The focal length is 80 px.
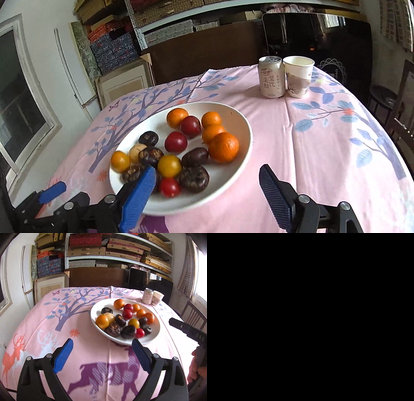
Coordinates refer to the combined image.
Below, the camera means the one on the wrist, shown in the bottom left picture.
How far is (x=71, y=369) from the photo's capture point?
0.469 feet

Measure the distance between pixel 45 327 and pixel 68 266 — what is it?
1107 millimetres

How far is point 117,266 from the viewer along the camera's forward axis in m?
1.015

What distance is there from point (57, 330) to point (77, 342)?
85 mm

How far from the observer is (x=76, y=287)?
0.547 m

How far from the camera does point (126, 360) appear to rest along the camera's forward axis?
170 millimetres

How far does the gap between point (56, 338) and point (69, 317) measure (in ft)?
0.325

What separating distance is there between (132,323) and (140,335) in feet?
0.142

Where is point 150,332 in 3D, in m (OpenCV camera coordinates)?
(0.152, 0.044, 0.215)

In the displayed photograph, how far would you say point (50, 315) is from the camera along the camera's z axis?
0.285 m

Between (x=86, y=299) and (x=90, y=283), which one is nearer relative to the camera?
(x=86, y=299)

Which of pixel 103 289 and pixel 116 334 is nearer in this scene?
pixel 116 334

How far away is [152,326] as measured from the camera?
0.251 m

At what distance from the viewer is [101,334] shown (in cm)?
23.1

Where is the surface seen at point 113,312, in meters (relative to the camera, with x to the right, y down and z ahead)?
(0.039, -0.021, 0.288)

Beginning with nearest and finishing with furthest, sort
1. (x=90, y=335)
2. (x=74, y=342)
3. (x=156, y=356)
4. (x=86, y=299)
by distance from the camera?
(x=156, y=356), (x=74, y=342), (x=90, y=335), (x=86, y=299)

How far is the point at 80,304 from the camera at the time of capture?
1.179ft
